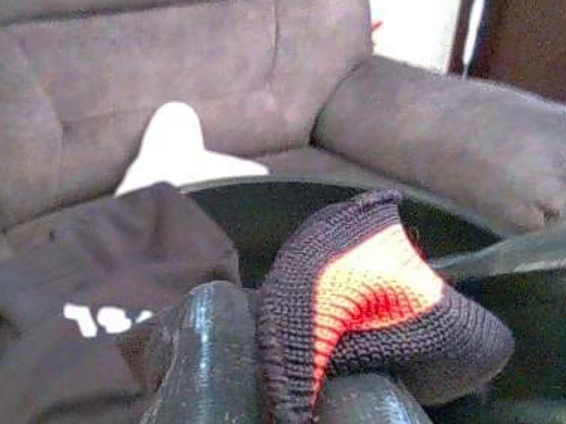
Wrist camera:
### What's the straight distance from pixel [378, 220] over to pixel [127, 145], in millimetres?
Around 1023mm, point to point.

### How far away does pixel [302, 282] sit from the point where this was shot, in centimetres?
Pixel [302, 282] sits about 7.0cm away.

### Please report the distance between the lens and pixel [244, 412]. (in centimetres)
About 6.0cm.

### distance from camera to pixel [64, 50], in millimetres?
It's 1038mm away.

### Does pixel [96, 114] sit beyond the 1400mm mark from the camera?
No

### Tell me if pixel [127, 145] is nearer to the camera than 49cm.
No

